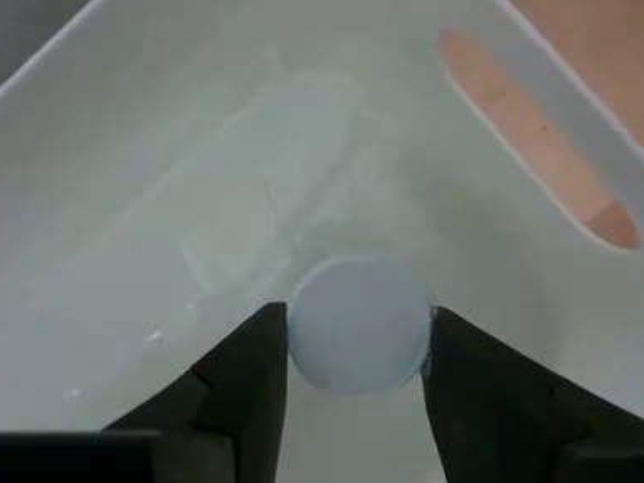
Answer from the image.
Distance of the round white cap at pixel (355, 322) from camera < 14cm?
yes
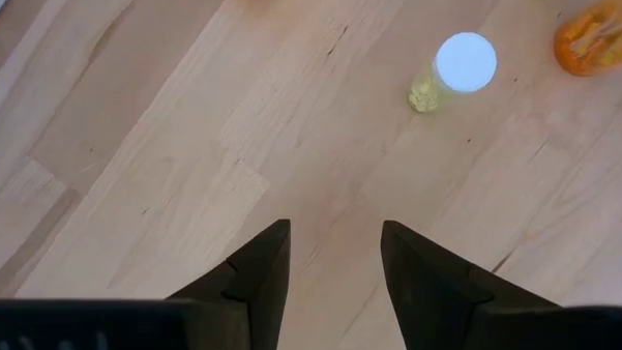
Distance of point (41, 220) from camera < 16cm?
no
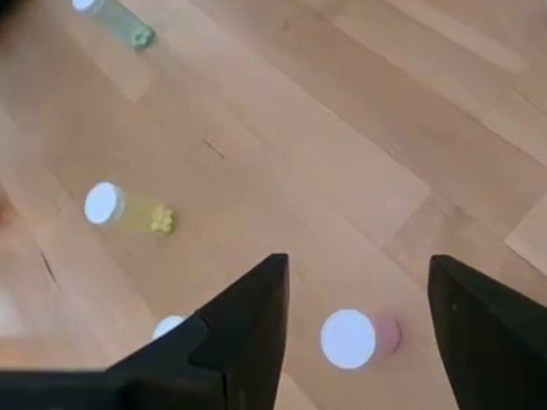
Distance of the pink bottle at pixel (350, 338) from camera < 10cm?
no
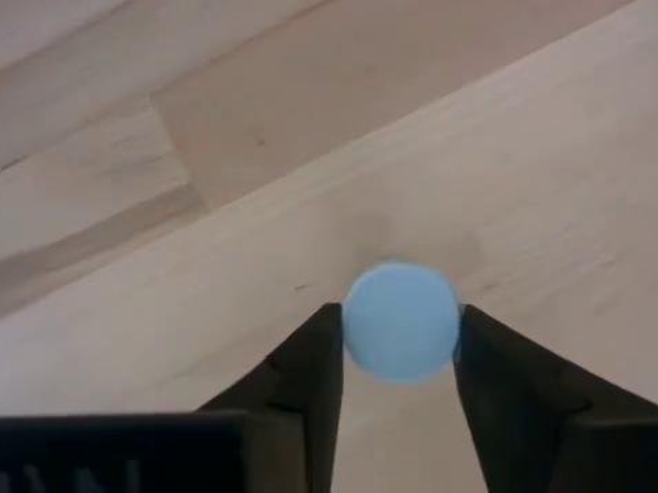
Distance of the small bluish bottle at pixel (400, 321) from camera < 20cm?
yes
